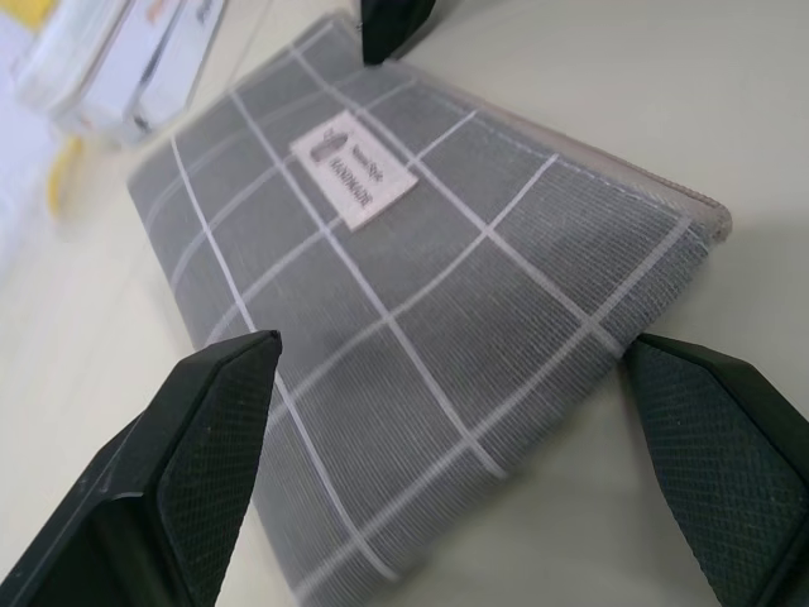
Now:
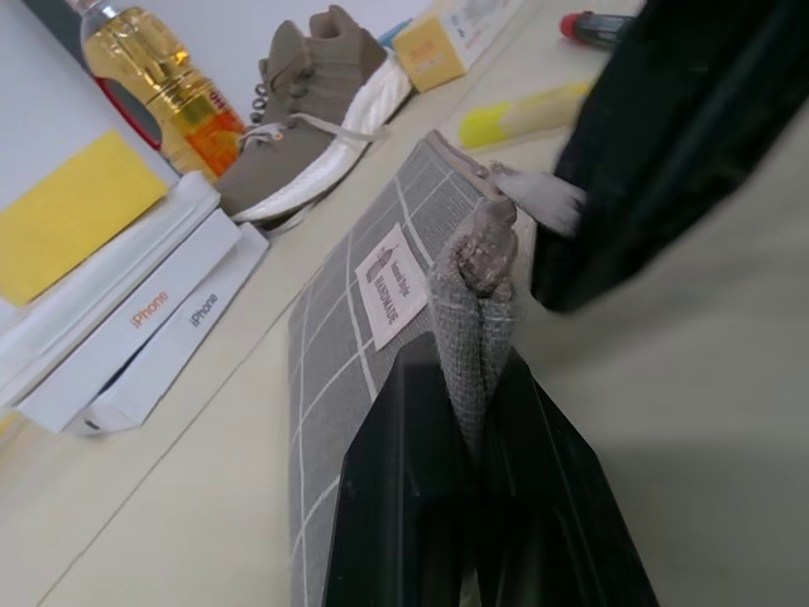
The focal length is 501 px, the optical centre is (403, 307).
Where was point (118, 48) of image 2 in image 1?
out of view
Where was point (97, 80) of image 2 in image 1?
out of view
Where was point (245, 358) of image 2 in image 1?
[260, 20]
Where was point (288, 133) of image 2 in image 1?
out of view
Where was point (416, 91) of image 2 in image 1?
out of view
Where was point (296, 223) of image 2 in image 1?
out of view
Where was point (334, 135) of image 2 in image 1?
out of view
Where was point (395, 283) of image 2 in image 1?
moved
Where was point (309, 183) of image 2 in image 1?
out of view
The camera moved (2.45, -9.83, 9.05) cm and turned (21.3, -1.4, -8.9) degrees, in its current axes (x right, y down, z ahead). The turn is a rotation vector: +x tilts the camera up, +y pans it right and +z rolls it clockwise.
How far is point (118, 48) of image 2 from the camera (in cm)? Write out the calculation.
Same point in image 1: out of view, so can't triangulate
Depth: about 49.0 cm
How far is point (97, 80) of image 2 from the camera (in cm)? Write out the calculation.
Same point in image 1: out of view, so can't triangulate
Depth: about 52.2 cm
